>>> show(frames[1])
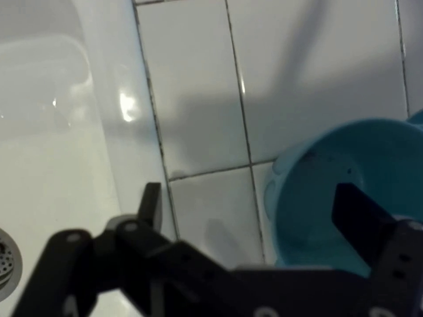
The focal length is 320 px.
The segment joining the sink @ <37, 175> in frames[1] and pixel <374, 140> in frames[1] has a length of 36.3 cm.
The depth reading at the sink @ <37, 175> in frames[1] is 38.2 cm.
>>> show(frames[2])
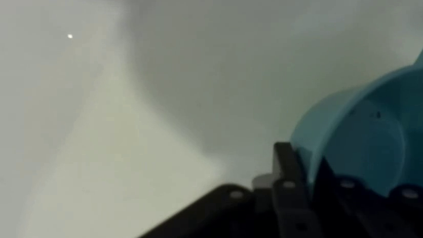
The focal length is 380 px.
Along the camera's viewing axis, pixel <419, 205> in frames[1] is 18.1 cm out.
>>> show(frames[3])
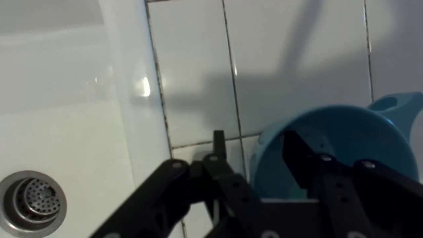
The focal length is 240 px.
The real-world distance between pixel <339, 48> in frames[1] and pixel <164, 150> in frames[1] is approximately 13.2 cm.
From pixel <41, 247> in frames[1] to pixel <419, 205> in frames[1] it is 39.8 cm.
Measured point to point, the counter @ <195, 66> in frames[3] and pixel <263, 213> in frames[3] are 13.2 cm apart.
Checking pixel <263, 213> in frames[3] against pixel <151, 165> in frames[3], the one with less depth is pixel <263, 213> in frames[3].
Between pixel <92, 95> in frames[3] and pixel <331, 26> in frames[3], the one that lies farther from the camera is pixel <92, 95> in frames[3].
